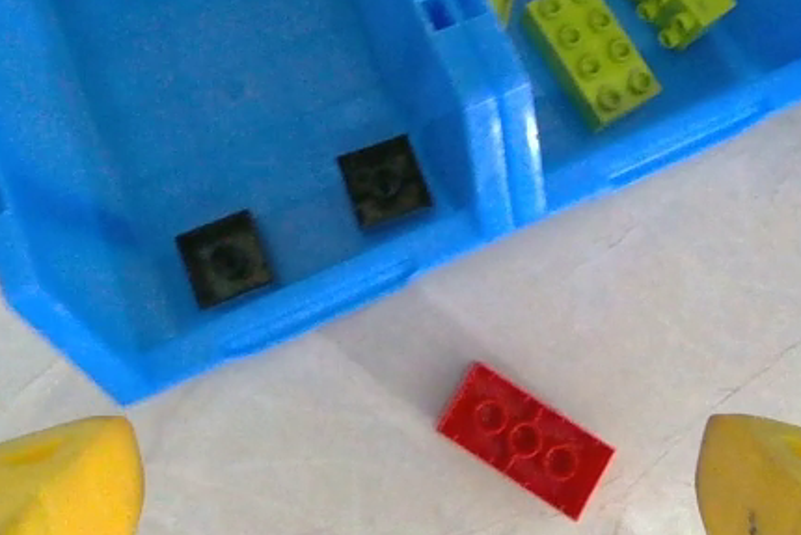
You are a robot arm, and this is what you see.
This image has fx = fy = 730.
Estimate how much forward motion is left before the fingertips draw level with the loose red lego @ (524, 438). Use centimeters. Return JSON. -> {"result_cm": 14}
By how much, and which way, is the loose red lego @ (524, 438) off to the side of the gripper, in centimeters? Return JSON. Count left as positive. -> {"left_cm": -4}
